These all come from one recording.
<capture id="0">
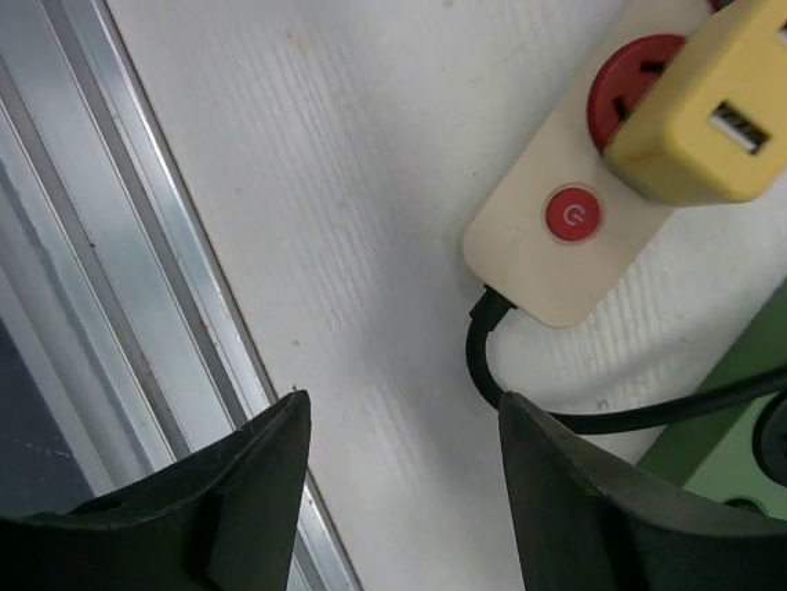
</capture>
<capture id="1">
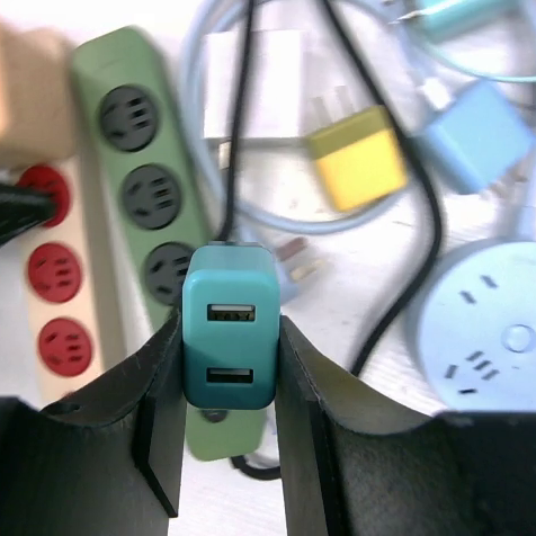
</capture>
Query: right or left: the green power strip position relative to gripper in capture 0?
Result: right
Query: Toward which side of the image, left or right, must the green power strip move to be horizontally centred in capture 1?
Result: right
